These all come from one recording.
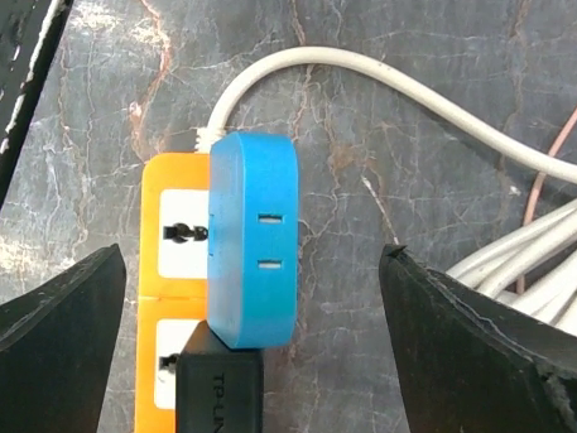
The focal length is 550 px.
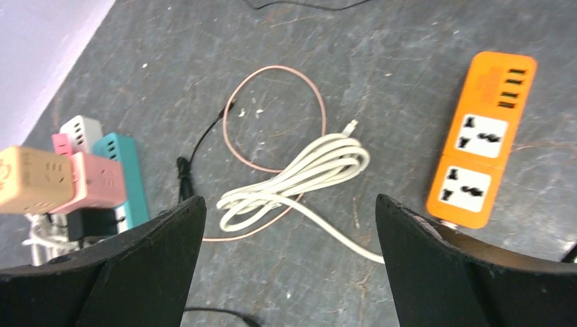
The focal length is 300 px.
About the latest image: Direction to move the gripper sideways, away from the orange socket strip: left.
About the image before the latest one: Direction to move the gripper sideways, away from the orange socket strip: right.
